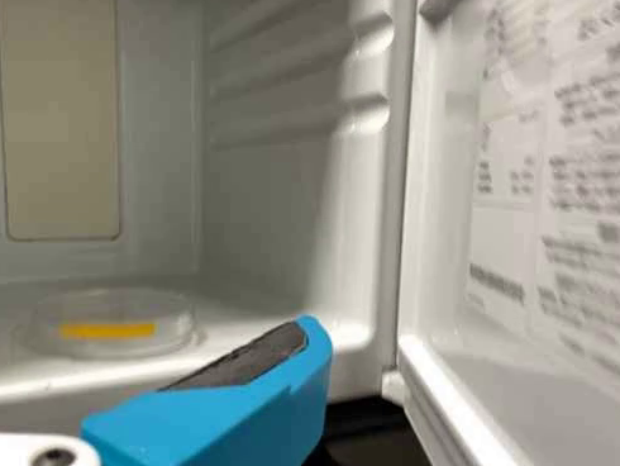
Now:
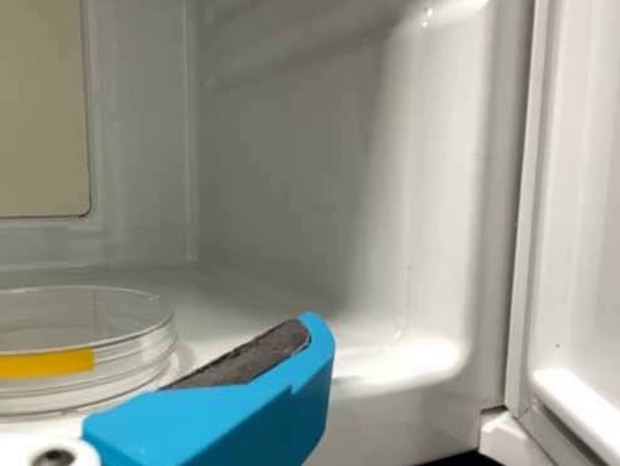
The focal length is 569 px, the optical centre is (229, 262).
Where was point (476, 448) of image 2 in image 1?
[379, 394]
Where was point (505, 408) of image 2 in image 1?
[396, 368]
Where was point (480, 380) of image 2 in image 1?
[381, 350]
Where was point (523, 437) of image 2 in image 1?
[404, 380]
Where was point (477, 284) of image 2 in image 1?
[378, 294]
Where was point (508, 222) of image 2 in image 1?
[394, 259]
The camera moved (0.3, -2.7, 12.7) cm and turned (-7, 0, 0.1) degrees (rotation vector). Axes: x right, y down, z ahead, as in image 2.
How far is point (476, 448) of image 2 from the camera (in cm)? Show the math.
Same point in image 1: (379, 394)
Lens distortion: small
Without the rotation = (379, 394) rotated by (7, 0, -0.1) degrees = (376, 322)
Disparity in y = 322 - 448 = -126 px
Pixels from centre = 322 - 262 = 60 px
Depth = (focal length * move down - pixels from centre * move ahead) / disparity = (569 * (-2.7) - 60 * 12.7) / (-126) = (-1536.3 - 762) / (-126) = -2298.3 / (-126) = 18.2 cm
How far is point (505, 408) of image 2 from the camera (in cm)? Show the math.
Same point in image 1: (396, 368)
Lens distortion: small
Without the rotation = (396, 368) rotated by (7, 0, -0.1) degrees = (394, 297)
Disparity in x = 394 - 505 = -111 px
Pixels from centre = 394 - 229 = 165 px
Depth = (focal length * move right - pixels from centre * move ahead) / disparity = (569 * 0.3 - 165 * 12.7) / (-111) = (170.7 - 2095.5) / (-111) = -1924.8 / (-111) = 17.3 cm
